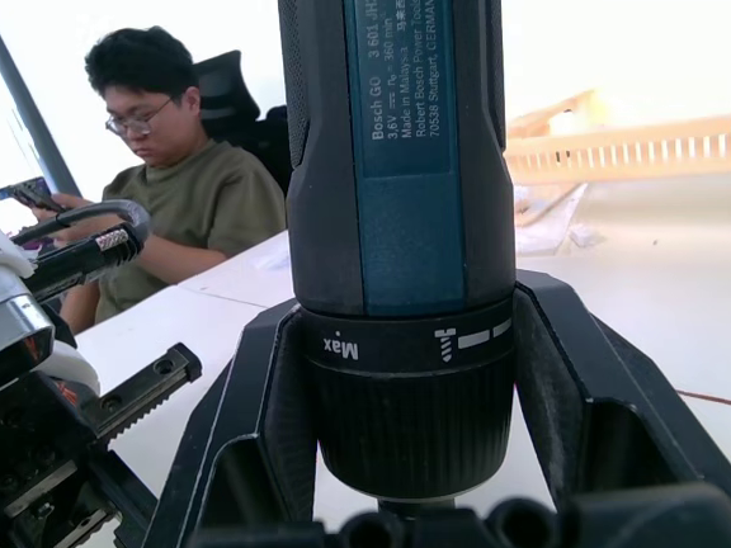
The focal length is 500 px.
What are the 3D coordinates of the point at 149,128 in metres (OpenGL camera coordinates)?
(-0.422, 0.283, -0.954)

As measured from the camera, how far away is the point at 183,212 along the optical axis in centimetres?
94.5

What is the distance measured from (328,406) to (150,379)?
10.2cm

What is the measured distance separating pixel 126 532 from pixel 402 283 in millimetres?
137

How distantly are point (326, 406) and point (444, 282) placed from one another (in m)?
0.029

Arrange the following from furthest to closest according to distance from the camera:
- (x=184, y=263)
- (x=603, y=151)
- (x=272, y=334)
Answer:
(x=184, y=263), (x=603, y=151), (x=272, y=334)

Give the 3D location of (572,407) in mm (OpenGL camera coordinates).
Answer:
(26, -17, -63)

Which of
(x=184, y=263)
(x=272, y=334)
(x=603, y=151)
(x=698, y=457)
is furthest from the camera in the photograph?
(x=184, y=263)

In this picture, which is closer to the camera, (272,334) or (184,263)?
(272,334)

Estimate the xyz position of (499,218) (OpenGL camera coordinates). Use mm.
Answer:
(20, 8, -75)

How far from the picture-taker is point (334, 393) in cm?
8.1

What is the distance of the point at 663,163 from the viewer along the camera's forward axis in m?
0.435

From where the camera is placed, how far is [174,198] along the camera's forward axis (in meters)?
0.955

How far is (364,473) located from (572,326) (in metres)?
0.042

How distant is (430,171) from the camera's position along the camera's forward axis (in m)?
0.070

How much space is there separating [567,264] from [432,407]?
37.3 cm

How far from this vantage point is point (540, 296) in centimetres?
7.7

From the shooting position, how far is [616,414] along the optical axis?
60 millimetres

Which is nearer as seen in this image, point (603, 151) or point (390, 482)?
point (390, 482)

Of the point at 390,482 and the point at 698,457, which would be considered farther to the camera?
the point at 390,482

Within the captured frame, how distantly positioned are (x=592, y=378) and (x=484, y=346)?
0.018 metres

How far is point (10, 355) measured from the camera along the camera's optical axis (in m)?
0.104

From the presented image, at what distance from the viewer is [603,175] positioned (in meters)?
0.470
